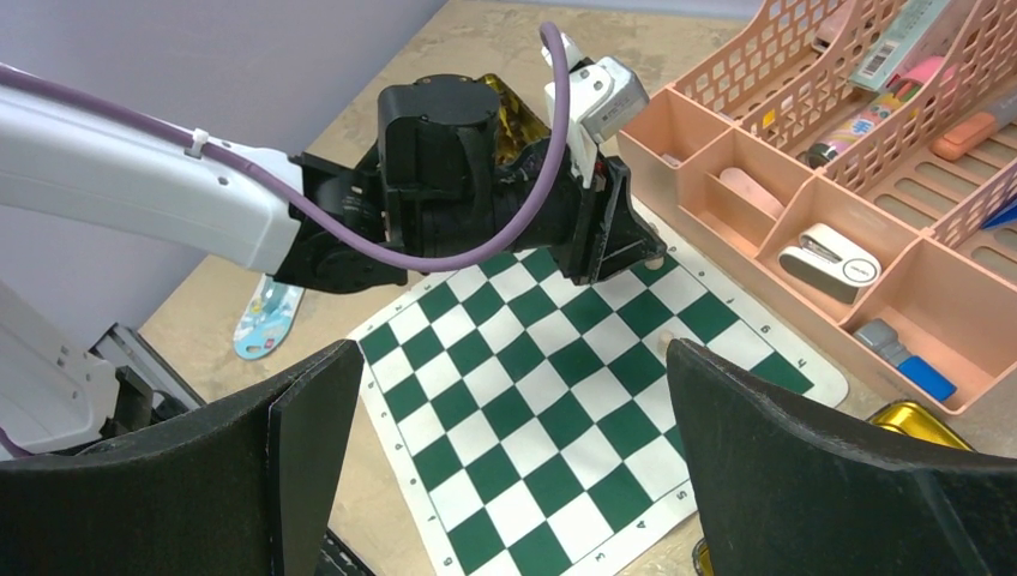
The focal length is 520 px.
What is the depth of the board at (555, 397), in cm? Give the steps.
Actual size ≈ 33.3 cm
Edges: (410, 510), (720, 271)
Size in the image = √((720 - 410)² + (510 - 271)²) = 391 px
Distance = focal length × actual size / size in the image = 520 × 33.3 / 391 = 44.3 cm
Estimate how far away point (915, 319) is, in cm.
37.8
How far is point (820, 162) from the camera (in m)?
0.437
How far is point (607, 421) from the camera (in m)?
0.417
